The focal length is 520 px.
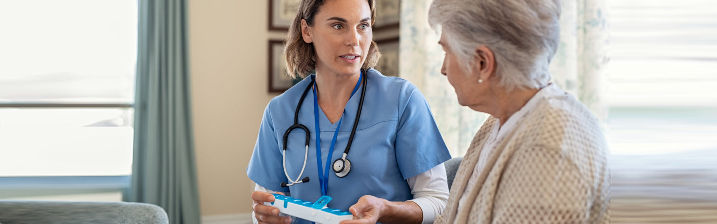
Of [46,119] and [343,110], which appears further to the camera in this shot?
[46,119]

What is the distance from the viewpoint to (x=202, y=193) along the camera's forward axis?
151 inches

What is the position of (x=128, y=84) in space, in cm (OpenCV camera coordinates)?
(-156, -19, 354)

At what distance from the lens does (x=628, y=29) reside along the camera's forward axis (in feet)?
4.31

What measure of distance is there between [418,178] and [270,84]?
8.40ft

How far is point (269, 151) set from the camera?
163cm

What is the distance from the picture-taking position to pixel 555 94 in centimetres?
93

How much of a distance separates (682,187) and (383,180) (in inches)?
29.0

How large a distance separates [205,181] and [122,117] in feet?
2.41

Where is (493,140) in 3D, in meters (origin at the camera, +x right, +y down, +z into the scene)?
(0.28, 0.06, 1.06)

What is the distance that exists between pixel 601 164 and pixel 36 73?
3.56 meters

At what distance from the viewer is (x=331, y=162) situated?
1.50 metres

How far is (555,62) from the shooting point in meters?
2.23

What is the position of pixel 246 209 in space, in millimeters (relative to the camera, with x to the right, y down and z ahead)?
(-849, 736, 3958)

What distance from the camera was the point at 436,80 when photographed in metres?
2.94

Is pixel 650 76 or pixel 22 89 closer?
pixel 650 76

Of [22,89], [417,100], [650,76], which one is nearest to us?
[650,76]

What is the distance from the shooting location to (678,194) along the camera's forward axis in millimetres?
1139

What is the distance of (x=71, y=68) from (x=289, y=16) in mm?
1523

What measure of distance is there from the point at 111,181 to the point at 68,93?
2.12 ft

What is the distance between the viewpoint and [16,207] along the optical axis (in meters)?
1.70

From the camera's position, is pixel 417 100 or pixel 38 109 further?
pixel 38 109

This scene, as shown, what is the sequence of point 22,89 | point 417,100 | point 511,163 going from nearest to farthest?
point 511,163, point 417,100, point 22,89
